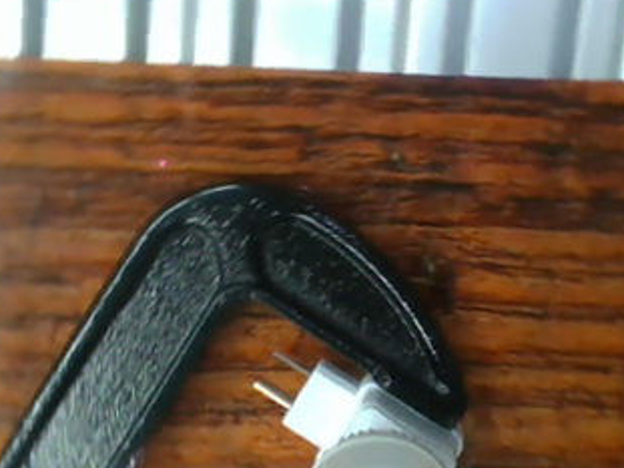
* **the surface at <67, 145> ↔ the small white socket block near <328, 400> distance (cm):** 14
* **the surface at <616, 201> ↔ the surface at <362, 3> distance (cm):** 12
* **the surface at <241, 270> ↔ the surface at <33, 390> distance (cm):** 10
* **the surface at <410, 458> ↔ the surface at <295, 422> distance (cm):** 11
